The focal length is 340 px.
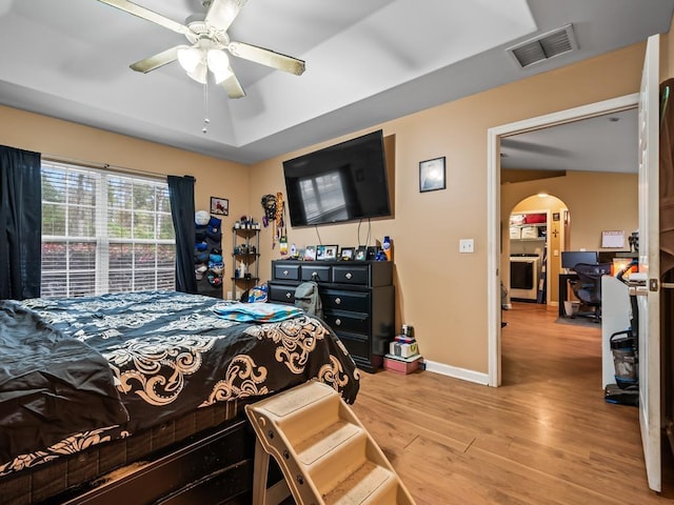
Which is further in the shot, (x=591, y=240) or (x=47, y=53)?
(x=591, y=240)

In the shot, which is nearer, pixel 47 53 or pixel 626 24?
pixel 626 24

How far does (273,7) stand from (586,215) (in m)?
6.11

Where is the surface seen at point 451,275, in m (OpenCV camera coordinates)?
(1.01, 0.20, 2.99)

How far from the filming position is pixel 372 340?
3.03 metres

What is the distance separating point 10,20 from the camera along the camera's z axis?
2.43m

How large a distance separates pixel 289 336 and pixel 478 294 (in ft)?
6.25

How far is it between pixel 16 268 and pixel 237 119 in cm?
257

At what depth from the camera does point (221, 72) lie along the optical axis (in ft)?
7.16

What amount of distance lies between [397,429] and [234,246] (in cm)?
347

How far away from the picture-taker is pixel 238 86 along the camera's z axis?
2.48 m

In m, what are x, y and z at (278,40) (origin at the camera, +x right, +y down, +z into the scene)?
(-0.47, -1.71, 2.71)

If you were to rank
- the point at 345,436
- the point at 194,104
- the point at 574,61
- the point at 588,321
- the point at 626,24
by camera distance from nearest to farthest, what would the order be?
the point at 345,436, the point at 626,24, the point at 574,61, the point at 194,104, the point at 588,321

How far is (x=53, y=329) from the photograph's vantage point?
1.37m

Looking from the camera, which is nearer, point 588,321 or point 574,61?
point 574,61

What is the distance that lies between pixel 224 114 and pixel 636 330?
4.25 meters

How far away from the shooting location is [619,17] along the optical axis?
196cm

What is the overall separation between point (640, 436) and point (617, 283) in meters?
1.12

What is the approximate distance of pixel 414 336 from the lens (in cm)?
322

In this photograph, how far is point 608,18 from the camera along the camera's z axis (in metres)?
1.97

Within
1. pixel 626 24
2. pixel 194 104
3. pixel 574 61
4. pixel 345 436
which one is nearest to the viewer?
pixel 345 436

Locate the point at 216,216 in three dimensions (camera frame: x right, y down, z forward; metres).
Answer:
(-1.63, -0.49, 4.55)

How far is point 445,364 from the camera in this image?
2.99 metres
